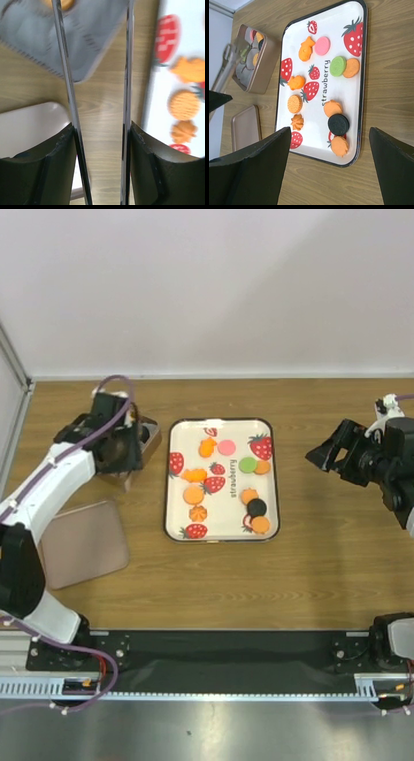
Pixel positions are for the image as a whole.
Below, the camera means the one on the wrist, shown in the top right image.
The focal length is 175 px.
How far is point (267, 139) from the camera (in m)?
0.106
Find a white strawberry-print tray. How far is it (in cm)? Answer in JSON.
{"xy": [350, 99], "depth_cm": 36.1}
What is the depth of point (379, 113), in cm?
32.7
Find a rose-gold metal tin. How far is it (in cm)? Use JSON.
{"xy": [268, 62], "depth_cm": 51.8}
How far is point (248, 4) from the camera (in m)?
0.694
